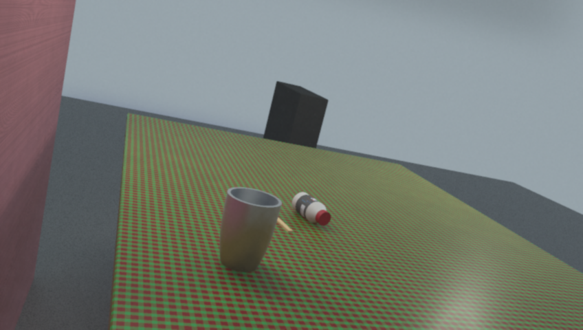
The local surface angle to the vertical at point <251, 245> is 7 deg.
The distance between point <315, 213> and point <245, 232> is 332 mm.
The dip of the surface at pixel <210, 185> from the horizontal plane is 0 deg.
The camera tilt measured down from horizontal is 12 deg.
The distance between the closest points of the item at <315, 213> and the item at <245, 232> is 246 mm.
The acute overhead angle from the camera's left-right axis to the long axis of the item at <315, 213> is 59 deg.
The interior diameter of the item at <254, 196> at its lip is 74 mm.
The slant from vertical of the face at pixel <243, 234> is 4 deg.
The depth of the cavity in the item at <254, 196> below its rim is 107 mm.
